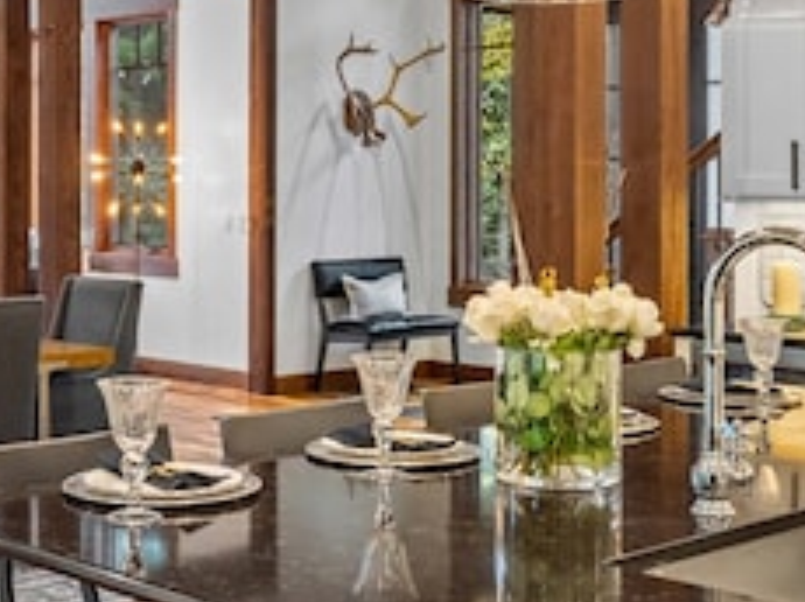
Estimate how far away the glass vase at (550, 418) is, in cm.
225.8
